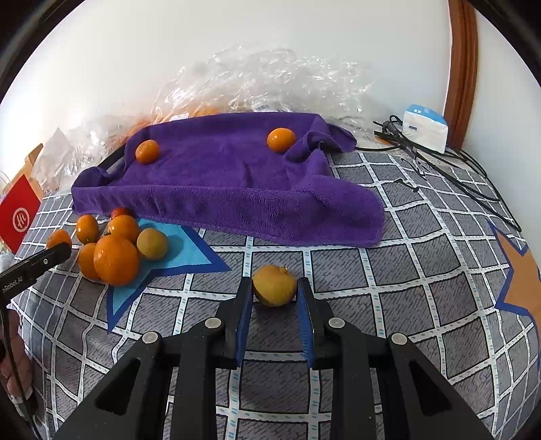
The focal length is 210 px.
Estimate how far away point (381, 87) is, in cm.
34.1
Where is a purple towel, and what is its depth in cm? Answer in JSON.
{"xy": [219, 179], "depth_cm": 21.0}
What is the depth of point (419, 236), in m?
0.14
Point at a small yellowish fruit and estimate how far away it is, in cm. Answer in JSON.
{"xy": [274, 286], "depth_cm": 10.7}
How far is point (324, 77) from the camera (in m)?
0.29
